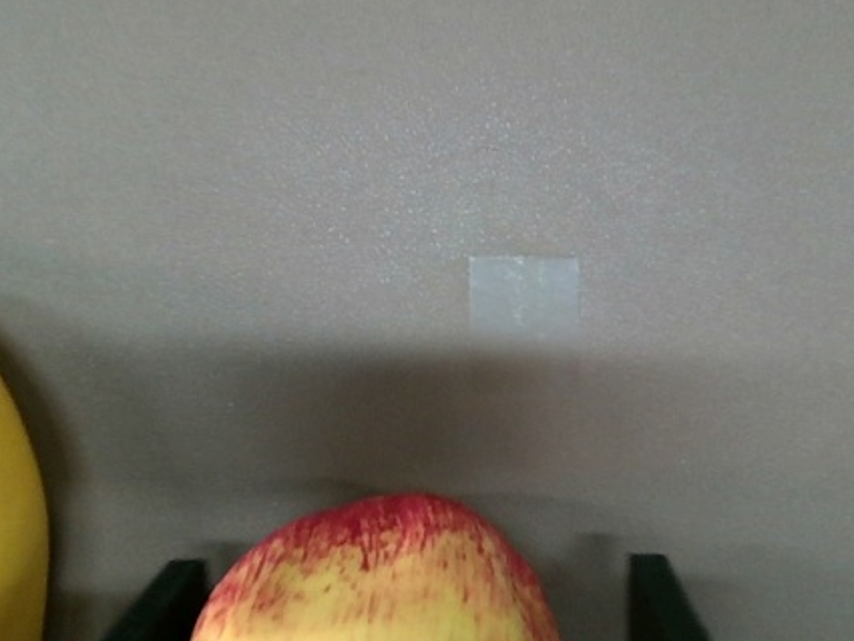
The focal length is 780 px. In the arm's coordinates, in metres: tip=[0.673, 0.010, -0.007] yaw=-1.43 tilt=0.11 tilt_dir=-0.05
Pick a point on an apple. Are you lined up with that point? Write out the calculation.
Apple: pixel (386, 627)
Where the gripper would land: (421, 580)
Error right in the image ~ -0.003 m
Error up in the image ~ 0.010 m, after correcting for the viewing angle (in raw pixels, the point is below the landing spot)
Image right, in the arm's axes = (cos(yaw), sin(yaw)) = (cos(-1.43), sin(-1.43)) = (0.140, -0.990)
Image up, in the arm's axes = (-sin(yaw), cos(yaw)) = (0.990, 0.140)
Move = error right * image right + error up * image up = -0.003 * (0.140, -0.990) + 0.010 * (0.990, 0.140) = (0.009, 0.004) m
Goal = tip + move = (0.673, 0.010) + (0.009, 0.004) = (0.682, 0.014) m
Length of the move = sqrt(0.009**2 + 0.004**2) = 0.010 m
Lined up (within 0.02 m)? 0.010 < 0.02, so yes
